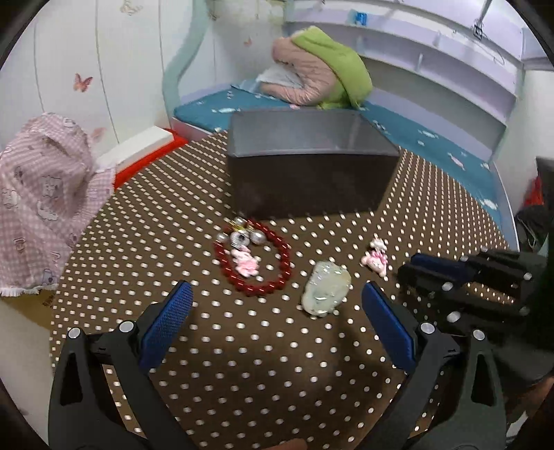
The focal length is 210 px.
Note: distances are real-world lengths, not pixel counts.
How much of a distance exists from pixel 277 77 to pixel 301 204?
1.344 meters

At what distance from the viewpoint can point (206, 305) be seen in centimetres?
13.6

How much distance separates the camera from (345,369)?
108 mm

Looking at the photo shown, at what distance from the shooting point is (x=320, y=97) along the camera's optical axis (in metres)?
1.077

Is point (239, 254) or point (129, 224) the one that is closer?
point (239, 254)

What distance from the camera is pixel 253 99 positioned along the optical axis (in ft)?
4.004

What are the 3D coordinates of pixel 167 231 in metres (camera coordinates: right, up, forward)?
(-0.103, -0.008, 0.180)

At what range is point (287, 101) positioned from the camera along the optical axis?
3.913ft

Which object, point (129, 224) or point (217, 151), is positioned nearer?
point (129, 224)

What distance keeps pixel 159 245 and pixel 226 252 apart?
0.213 feet

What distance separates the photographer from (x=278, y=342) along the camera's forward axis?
12.2 cm

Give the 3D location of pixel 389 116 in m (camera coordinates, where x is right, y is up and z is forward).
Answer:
(0.779, 0.743, 1.197)

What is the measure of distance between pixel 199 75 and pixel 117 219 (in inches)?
56.71

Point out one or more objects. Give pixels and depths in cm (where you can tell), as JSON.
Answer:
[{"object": "dark grey open rectangular box", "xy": [307, 165], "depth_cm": 15.0}, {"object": "pale green carved stone pendant", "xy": [323, 288], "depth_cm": 13.9}, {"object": "counter", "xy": [242, 363], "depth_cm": 11.1}, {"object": "red round-bead bracelet", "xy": [252, 259]}]

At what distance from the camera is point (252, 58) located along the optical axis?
4.409 ft

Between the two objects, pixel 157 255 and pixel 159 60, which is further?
pixel 159 60

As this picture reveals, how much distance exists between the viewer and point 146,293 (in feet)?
0.454

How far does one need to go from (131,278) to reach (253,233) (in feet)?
0.373
